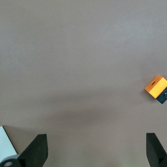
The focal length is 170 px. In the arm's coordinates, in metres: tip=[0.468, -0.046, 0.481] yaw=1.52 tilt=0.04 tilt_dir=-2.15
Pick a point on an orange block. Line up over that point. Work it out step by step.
Orange block: at (159, 89)
Going straight down, the gripper lands at: (108, 78)
Gap right in the picture: about 0.174 m
Gap up in the picture: about -0.032 m
Picture right, in the arm's axes = (cos(yaw), sin(yaw)) = (cos(1.52), sin(1.52)) = (0.051, 0.999)
Picture up, in the arm's axes = (-sin(yaw), cos(yaw)) = (-0.999, 0.051)
Move = gap right * picture right + gap up * picture up = 0.174 * (0.051, 0.999) + (-0.032) * (-0.999, 0.051) = (0.041, 0.172) m
Goal = tip + move = (0.468, -0.046) + (0.041, 0.172) = (0.509, 0.126) m
Distance to move = sqrt(0.041^2 + 0.172^2) = 0.177 m
Lined up before the move (within 0.02 m)? 0.177 >= 0.02, so no
